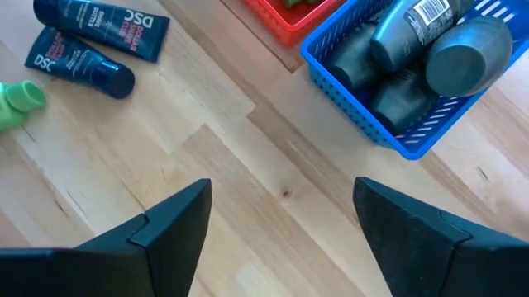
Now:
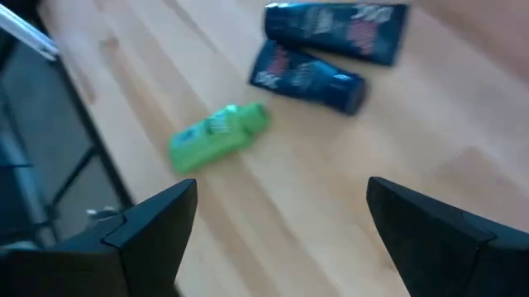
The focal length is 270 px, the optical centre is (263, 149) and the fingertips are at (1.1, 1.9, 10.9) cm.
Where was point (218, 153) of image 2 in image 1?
out of view
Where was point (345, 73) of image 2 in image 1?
[113, 62]
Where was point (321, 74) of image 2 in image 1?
[90, 59]
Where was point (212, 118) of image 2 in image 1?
out of view
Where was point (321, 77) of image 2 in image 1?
[89, 62]
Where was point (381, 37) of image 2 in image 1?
[146, 39]
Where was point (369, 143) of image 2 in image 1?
[136, 124]
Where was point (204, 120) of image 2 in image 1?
out of view
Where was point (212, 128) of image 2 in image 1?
out of view
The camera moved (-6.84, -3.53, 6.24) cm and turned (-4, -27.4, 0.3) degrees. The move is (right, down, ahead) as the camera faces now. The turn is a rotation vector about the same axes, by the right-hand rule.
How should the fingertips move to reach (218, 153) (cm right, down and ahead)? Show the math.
Same point in image 1: out of view, so can't triangulate
Depth by eye ≈ 23.1 cm
Right of the camera = (x - centre x) × depth / focal length = (218 - 263) × 23.1 / 270 = -3.9 cm
Down from the camera = (y - centre y) × depth / focal length = (153 - 149) × 23.1 / 270 = 0.3 cm
Offset = (right, down, depth) - fingertips = (-3.9, 0.3, 23.1) - (1.1, 1.9, 10.9) = (-5.0, -1.6, 12.2) cm
Between the fingers? no
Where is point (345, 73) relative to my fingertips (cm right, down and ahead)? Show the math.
Same point in image 1: (113, 62)
Lens distortion: small
Corrected for the turn = (113, 62) rotated by (4, 27.4, -0.3) degrees = (253, 53)
Shift in x = 253 - 345 = -92 px
Pixels from centre = 253 - 263 = -10 px
Depth = (focal length × move right - pixels from centre × move ahead) / shift = (270 × (-6.84) - (-10) × 6.24) / (-92) = (-1846.8 - (-62.4)) / (-92) = -1784.4 / (-92) = 19.4 cm
Right of the camera = (x - centre x) × depth / focal length = (345 - 263) × 19.4 / 270 = 5.9 cm
Down from the camera = (y - centre y) × depth / focal length = (73 - 149) × 19.4 / 270 = -5.5 cm
Offset = (right, down, depth) - fingertips = (5.9, -5.5, 19.4) - (1.1, 1.9, 10.9) = (4.8, -7.4, 8.5) cm
Between the fingers? no
